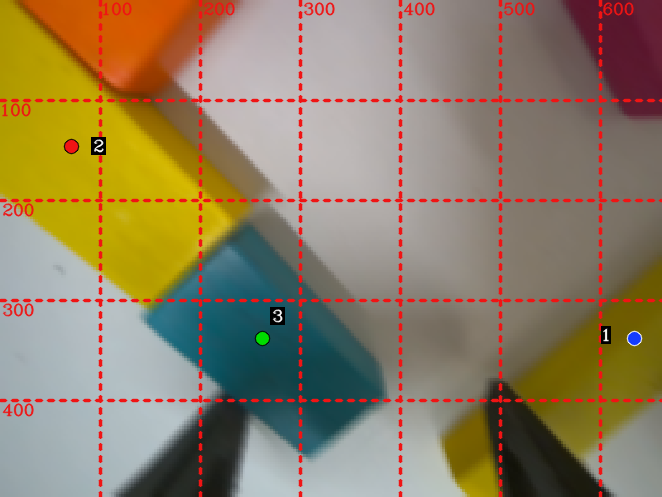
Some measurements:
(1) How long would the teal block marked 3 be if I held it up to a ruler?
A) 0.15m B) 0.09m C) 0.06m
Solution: C
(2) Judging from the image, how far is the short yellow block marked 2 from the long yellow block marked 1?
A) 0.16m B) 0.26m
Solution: A
